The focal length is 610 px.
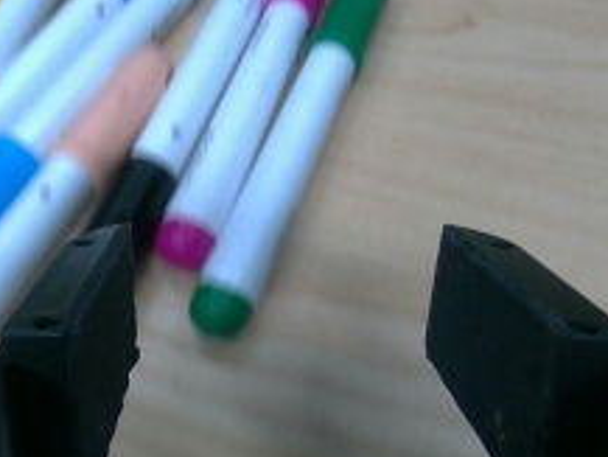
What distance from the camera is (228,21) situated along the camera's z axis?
18.4cm

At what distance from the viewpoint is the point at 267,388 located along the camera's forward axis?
142 millimetres

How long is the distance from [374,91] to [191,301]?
9.0 cm

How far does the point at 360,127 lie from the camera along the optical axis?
0.183 meters

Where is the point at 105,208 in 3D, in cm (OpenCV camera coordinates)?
(-5.0, -0.5, 14.7)

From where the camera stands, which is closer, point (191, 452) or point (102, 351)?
point (102, 351)

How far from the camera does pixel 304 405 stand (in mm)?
141

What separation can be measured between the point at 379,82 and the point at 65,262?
0.132 meters

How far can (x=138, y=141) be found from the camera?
0.517 ft

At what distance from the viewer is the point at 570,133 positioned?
0.611ft

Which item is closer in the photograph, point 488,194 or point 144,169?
point 144,169

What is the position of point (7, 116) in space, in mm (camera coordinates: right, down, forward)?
(-82, -31, 161)

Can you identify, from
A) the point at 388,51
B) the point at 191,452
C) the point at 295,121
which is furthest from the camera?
the point at 388,51

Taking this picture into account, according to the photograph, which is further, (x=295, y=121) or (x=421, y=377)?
(x=295, y=121)

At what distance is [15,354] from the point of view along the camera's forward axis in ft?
0.210

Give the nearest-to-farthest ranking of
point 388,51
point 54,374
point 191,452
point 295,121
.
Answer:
point 54,374 → point 191,452 → point 295,121 → point 388,51

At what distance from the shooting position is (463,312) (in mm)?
92

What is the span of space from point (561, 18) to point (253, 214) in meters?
0.130

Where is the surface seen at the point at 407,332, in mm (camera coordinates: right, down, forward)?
(25, 25, 152)

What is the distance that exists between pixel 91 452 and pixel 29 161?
0.105 metres

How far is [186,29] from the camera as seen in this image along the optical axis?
20.0 centimetres

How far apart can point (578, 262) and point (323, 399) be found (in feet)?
0.247

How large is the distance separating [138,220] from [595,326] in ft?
0.343
